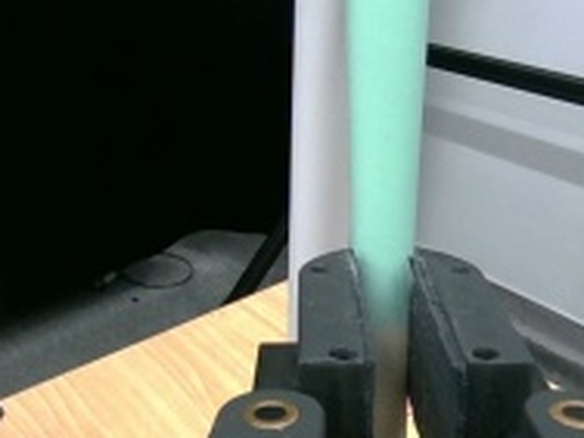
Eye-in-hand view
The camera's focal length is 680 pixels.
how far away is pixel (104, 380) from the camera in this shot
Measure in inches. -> Roughly 23.5 in.
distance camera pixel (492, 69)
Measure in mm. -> Its depth is about 1234 mm.
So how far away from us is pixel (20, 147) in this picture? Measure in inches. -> It's roughly 58.1 in from the lens.
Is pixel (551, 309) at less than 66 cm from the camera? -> no
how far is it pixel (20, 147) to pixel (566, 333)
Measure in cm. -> Roughly 131.8 cm.
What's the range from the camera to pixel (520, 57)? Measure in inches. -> 59.1 in.
